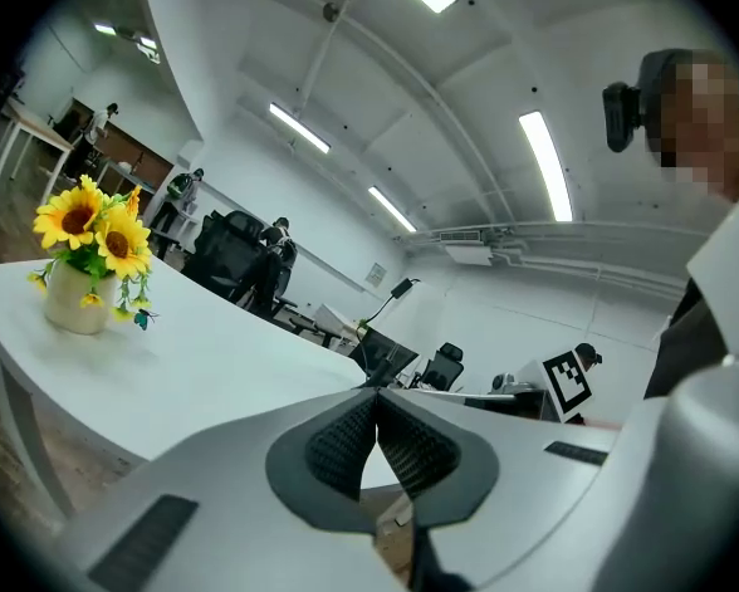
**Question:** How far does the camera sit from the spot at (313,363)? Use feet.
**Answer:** About 1.9 ft.

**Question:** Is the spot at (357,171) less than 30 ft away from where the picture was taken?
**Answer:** Yep.

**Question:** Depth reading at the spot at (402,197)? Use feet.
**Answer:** About 12.0 ft.

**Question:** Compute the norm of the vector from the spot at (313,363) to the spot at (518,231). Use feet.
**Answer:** About 10.9 ft.

